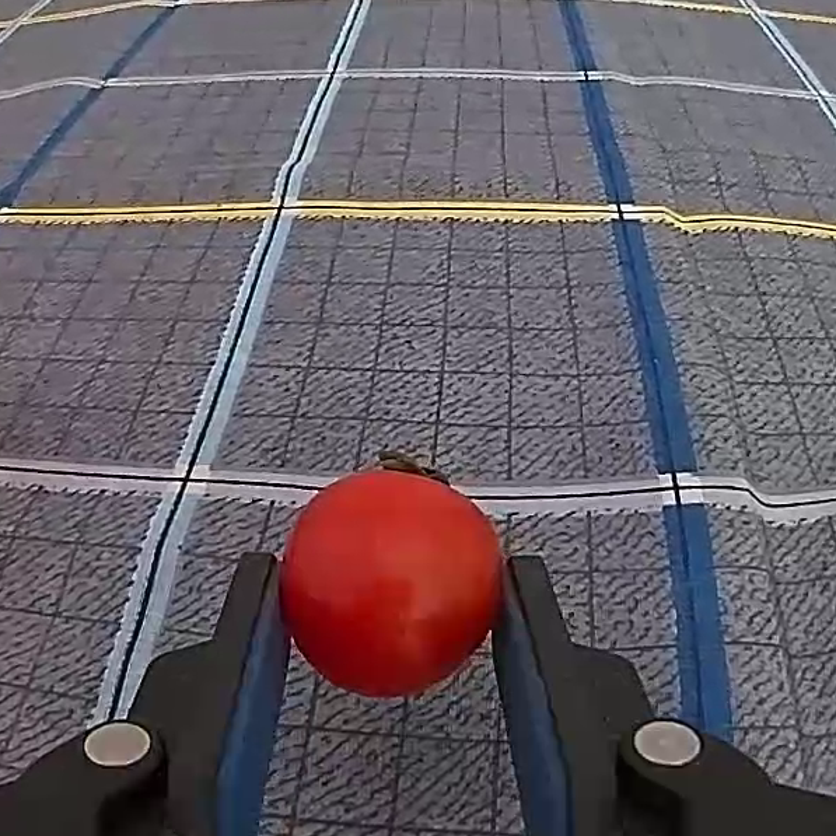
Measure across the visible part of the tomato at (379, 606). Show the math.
Real size ≈ 2.9 cm
Opposite edges: (345, 688), (434, 480)
Size in the image = √((434 - 345)² + (688 - 480)²) = 226 px
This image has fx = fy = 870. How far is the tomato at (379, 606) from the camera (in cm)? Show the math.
Depth = focal length · real size / size in the image = 870 · 2.9 / 226 = 11.2 cm
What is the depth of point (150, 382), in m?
0.206
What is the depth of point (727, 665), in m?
0.140
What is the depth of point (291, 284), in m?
0.232
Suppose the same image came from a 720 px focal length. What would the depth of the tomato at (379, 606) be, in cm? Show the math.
Depth = focal length · real size / size in the image = 720 · 2.9 / 226 = 9.2 cm
